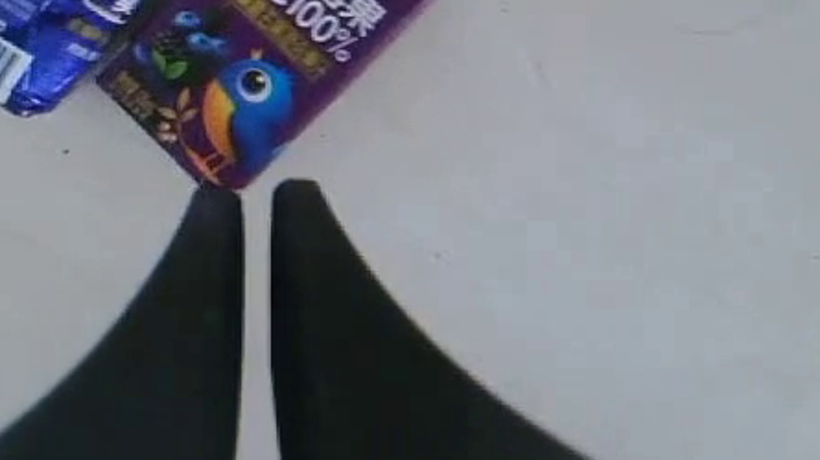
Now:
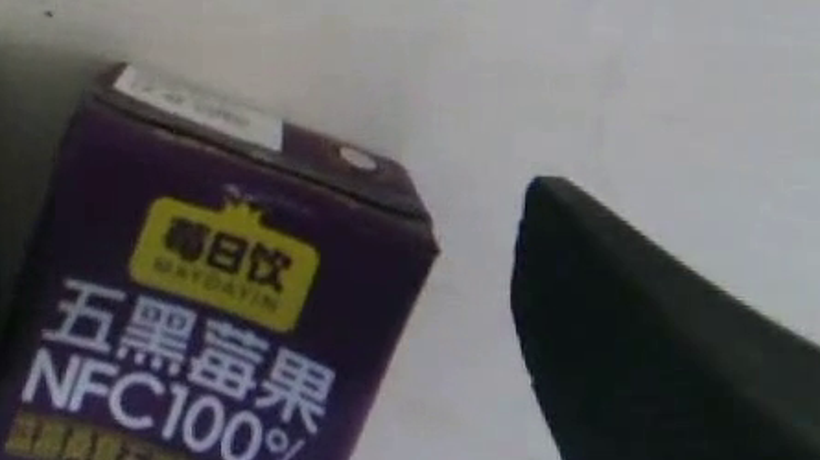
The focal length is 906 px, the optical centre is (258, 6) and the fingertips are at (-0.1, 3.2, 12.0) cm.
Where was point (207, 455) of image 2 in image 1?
[304, 30]
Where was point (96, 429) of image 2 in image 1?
out of view
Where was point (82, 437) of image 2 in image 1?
out of view
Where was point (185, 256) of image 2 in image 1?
out of view
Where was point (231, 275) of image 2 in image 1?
out of view
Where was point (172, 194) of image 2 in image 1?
out of view
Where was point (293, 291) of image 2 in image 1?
out of view
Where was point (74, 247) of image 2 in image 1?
out of view
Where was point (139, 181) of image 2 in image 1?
out of view
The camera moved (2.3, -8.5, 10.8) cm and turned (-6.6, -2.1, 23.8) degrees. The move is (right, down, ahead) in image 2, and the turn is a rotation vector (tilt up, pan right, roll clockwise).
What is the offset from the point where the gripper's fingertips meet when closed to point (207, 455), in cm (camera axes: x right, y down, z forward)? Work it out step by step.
Match in image 1: (304, 30)
Lens distortion: small
Corrected for the turn = (304, 30) rotated by (6.6, 2.1, -23.8) degrees = (321, -99)
Parallax in y = -99 - 455 = -554 px
Pixels from centre = -99 - 6 = -105 px
Depth = (focal length * move down - pixels from centre * move ahead) / parallax = (906 * (-8.5) - (-105) * 10.8) / (-554) = (-7701 - (-1134)) / (-554) = -6567 / (-554) = 11.9 cm
Right of the camera = (x - centre x) * depth / focal length = (207 - 258) * 11.9 / 906 = -0.7 cm
Down from the camera = (y - centre y) * depth / focal length = (455 - 6) * 11.9 / 906 = 5.9 cm
Offset = (right, down, depth) - fingertips = (-0.7, 5.9, 11.9) - (-0.1, 3.2, 12.0) = (-0.6, 2.7, -0.1) cm
If I closed now, would that point be between the fingertips? no
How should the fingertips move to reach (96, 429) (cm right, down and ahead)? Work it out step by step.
Match in image 1: out of view, so can't triangulate
Depth: about 12.0 cm
Right of the camera = (x - centre x) * depth / focal length = (96 - 258) * 12.0 / 906 = -2.1 cm
Down from the camera = (y - centre y) * depth / focal length = (429 - 6) * 12.0 / 906 = 5.6 cm
Offset = (right, down, depth) - fingertips = (-2.1, 5.6, 12.0) - (-0.1, 3.2, 12.0) = (-2.0, 2.4, 0.0) cm
If I closed now, would that point be between the fingertips? no
